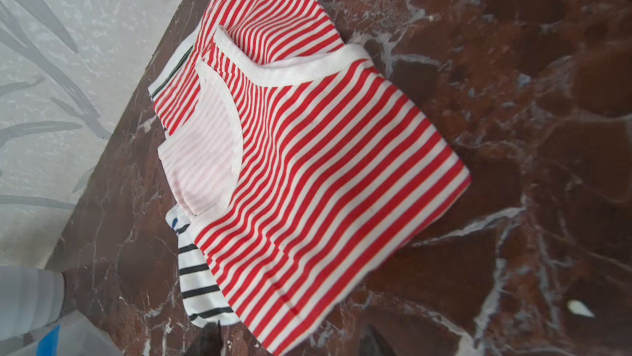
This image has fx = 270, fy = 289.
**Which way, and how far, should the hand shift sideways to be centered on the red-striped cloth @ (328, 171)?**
Right by 2.5 centimeters.

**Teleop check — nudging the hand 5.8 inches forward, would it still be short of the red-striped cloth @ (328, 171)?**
No.

